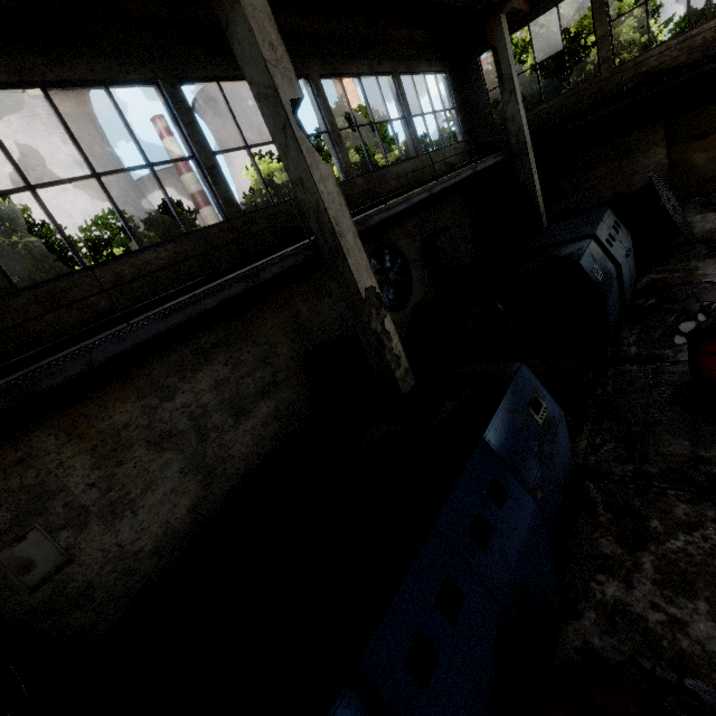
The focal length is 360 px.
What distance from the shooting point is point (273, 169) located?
15.7m

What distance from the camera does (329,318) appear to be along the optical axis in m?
9.23

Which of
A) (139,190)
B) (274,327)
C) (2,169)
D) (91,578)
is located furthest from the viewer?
(139,190)

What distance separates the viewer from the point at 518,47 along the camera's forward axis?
2314 centimetres

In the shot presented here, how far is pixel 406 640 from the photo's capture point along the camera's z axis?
2344 millimetres

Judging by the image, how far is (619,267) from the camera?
7660 millimetres

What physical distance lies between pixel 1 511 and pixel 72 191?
75.1m

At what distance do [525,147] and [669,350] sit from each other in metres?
8.76

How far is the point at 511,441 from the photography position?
12.4ft

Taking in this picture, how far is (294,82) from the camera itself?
16.2 ft

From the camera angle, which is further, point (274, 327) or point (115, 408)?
point (274, 327)

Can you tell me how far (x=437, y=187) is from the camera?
873 centimetres

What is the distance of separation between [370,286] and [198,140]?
463 centimetres

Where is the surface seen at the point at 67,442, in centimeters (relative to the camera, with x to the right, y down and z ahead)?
(-436, 127, 537)

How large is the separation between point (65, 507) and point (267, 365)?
13.3 ft

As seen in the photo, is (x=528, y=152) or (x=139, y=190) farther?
(x=139, y=190)

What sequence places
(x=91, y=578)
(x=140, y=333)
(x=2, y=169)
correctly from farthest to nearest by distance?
(x=2, y=169) > (x=91, y=578) > (x=140, y=333)

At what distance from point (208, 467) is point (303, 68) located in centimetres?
965

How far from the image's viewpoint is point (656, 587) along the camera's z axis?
3.41 metres

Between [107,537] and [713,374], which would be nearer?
[713,374]

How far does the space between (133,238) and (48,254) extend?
10023mm

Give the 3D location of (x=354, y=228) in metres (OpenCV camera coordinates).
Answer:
(-0.06, -2.04, 5.66)

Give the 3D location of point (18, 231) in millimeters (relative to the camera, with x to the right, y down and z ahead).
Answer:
(-11566, -4326, 12195)
